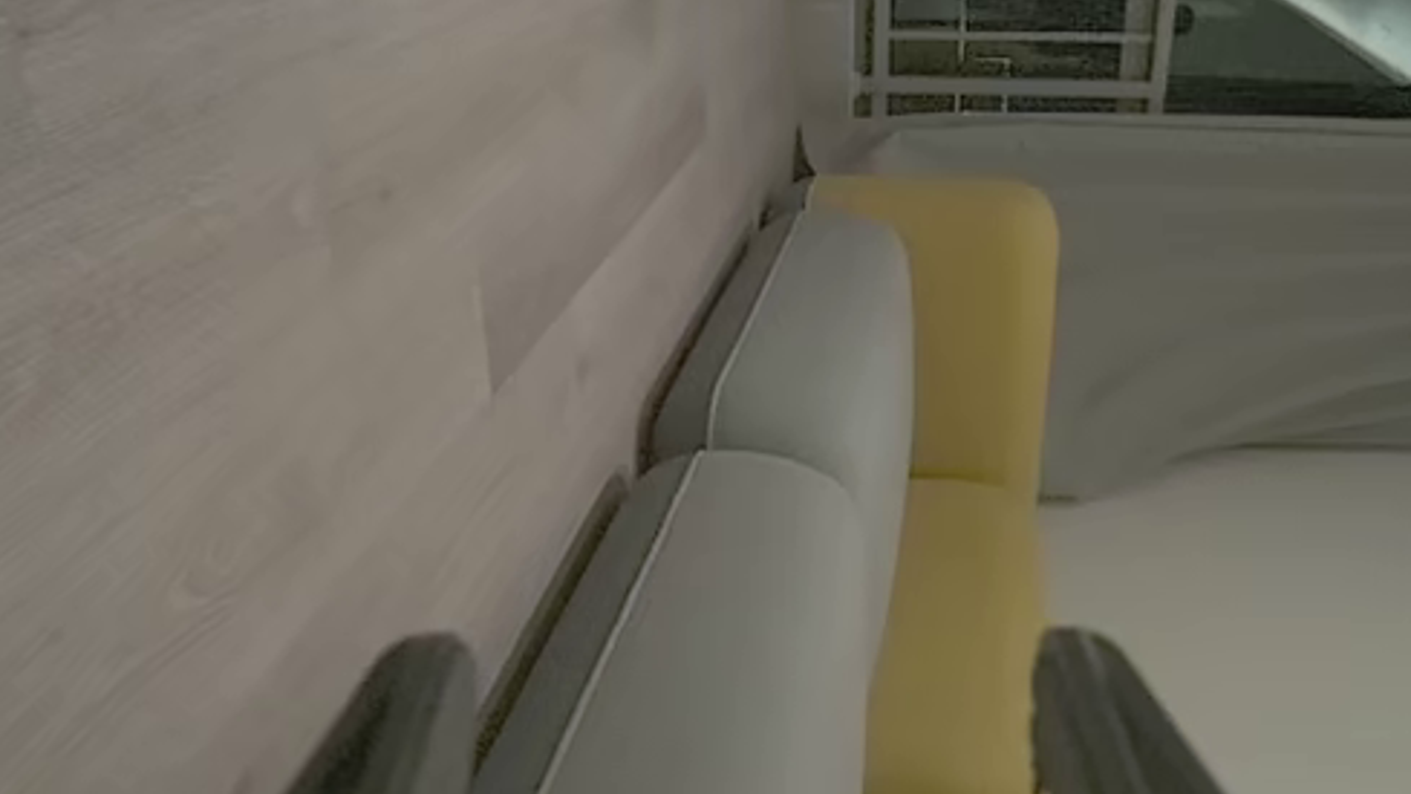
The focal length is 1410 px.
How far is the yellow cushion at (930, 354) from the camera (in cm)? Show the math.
Actual span ≈ 64.3 cm
Edges: (928, 475), (935, 180)
Span in pixels = √((935 - 928)² + (475 - 180)²) = 295 px
Depth = focal length · actual span / span in pixels = 1410 · 64.3 / 295 = 307.3 cm
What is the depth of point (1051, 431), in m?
3.826
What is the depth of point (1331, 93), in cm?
382.4
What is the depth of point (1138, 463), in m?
3.850
